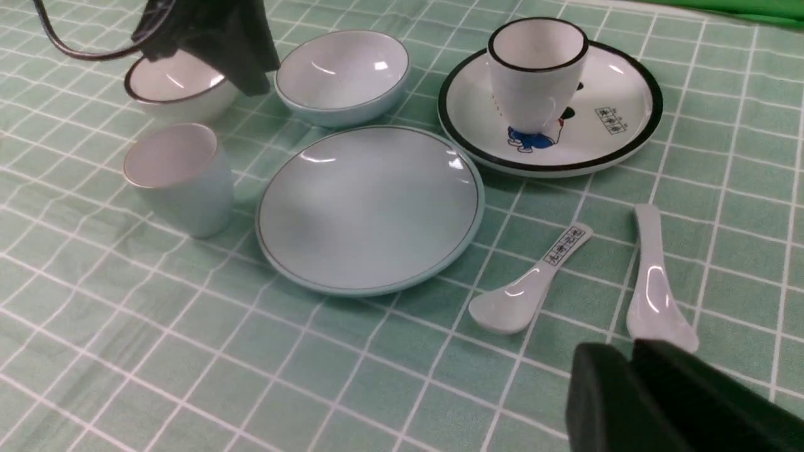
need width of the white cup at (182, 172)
approx. 0.065 m
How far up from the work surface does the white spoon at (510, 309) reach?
approx. 0.025 m
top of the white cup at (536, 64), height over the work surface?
approx. 0.085 m
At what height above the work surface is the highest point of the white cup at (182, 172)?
approx. 0.075 m
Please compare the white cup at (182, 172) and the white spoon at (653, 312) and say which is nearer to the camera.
the white spoon
